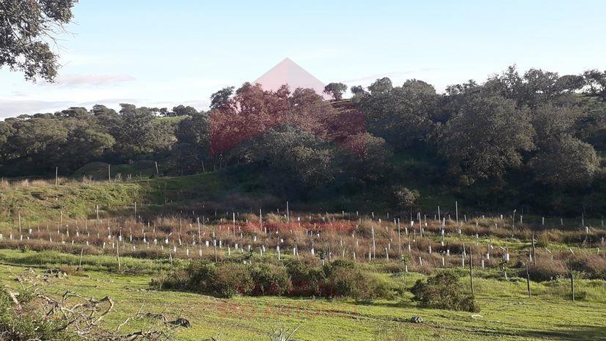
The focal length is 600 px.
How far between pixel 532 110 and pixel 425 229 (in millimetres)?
29461

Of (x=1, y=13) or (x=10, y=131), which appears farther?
(x=10, y=131)

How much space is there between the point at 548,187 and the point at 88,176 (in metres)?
47.4

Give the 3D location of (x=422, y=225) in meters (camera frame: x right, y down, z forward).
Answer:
(8.86, 4.11, 44.54)

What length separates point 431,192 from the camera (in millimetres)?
58120

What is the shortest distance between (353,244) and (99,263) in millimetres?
15307

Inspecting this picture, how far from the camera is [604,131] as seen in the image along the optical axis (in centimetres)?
6575

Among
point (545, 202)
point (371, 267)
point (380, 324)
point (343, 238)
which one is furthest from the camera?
point (545, 202)

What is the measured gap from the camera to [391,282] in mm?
26912

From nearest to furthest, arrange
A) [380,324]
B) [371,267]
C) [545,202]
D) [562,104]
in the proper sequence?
[380,324] → [371,267] → [545,202] → [562,104]

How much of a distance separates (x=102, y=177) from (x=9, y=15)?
5670 centimetres

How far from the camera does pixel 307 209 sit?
54410mm

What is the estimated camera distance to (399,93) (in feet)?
244

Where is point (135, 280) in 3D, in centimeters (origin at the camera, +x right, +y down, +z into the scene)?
(-718, 472, 2519)

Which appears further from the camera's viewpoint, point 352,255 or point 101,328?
point 352,255

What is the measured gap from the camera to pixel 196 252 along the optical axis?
32.7 metres

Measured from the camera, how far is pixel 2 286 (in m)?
9.21

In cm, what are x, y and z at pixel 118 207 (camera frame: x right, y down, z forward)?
(-1640, 325, 5238)

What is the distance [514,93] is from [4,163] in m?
62.2

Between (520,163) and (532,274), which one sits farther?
(520,163)

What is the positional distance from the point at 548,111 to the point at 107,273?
161 ft

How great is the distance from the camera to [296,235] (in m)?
39.2

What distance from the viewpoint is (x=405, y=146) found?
7022 cm
